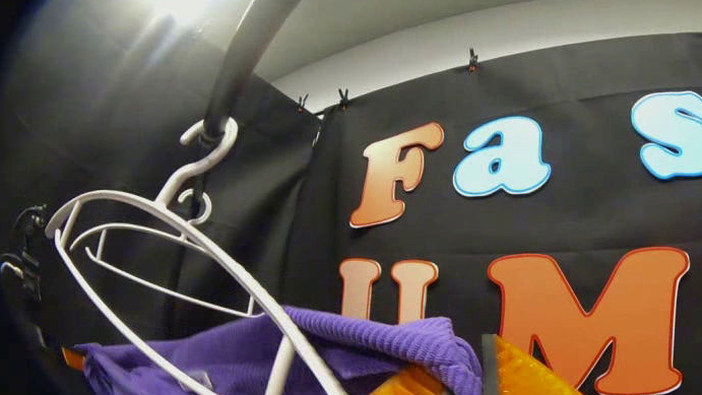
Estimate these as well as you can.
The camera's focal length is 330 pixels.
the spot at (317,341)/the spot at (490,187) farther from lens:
the spot at (490,187)
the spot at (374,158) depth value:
103.2 centimetres
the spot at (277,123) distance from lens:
128.9 centimetres
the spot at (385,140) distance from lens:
103.7 centimetres
